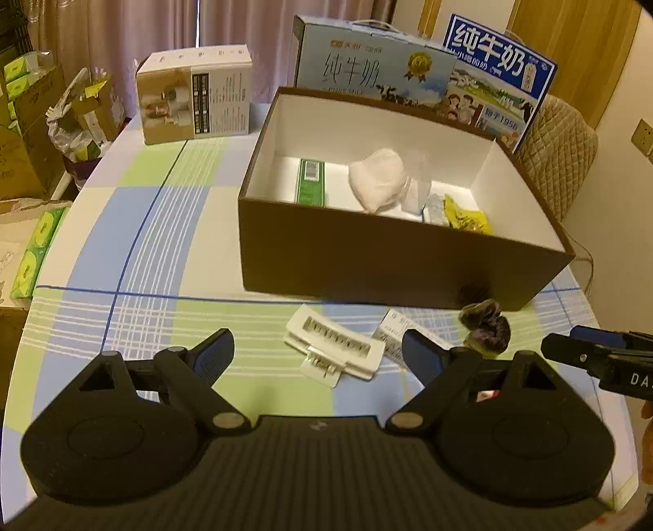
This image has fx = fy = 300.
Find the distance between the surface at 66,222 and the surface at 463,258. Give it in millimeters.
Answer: 475
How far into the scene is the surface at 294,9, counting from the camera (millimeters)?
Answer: 973
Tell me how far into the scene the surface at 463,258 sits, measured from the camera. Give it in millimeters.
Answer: 249
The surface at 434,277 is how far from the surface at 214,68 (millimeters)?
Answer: 404
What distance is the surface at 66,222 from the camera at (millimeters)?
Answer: 306
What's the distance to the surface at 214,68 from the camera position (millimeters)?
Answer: 362
